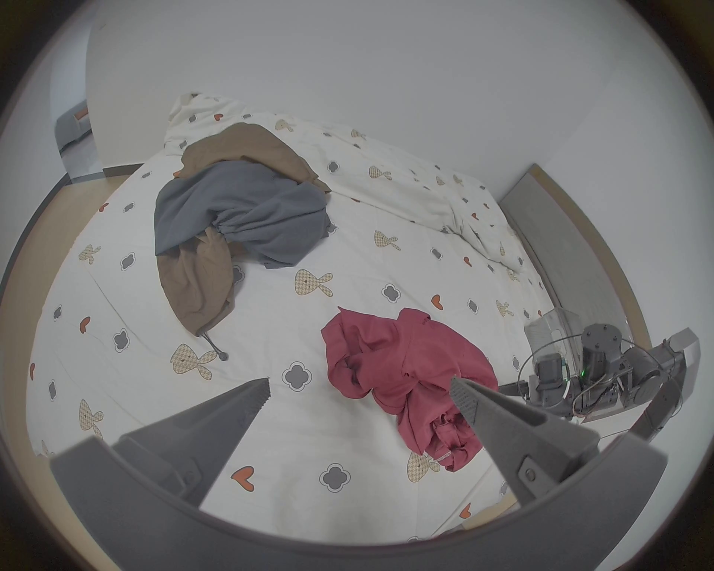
For this photo, is the spot at pixel (301, 461) or the spot at pixel (283, 151) closer to the camera? Answer: Closer: the spot at pixel (301, 461)
Would you say the spot at pixel (250, 285) or the spot at pixel (200, 335) is farther from the camera? Answer: It's the spot at pixel (250, 285).
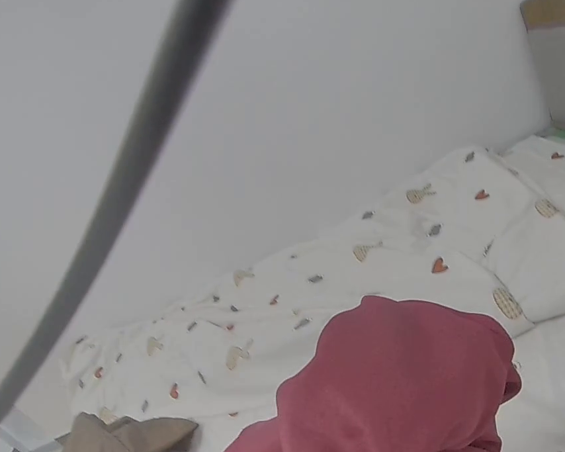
For this photo, is the spot at pixel (165, 210) or the spot at pixel (492, 20) closer to the camera? Answer: Closer: the spot at pixel (492, 20)
Would you say the spot at pixel (380, 270) or the spot at pixel (205, 296) is farther from the camera? Answer: It's the spot at pixel (205, 296).
